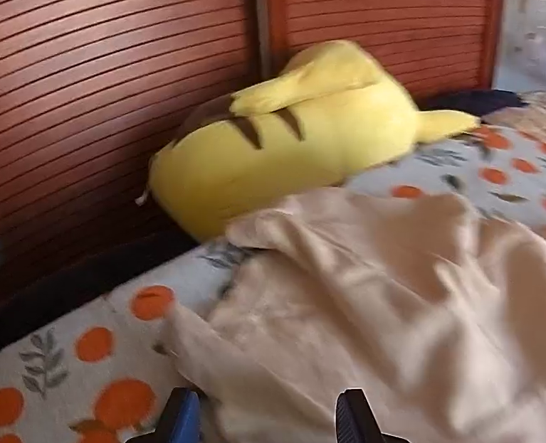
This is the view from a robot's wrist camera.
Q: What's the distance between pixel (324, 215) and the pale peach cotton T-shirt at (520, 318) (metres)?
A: 0.14
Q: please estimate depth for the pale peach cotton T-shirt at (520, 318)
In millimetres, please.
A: 209
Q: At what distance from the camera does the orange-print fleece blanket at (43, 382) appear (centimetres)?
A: 20
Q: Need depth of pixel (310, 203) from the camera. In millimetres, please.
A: 301
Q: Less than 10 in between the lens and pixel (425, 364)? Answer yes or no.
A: Yes.
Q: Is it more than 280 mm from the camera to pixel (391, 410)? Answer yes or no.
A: No.
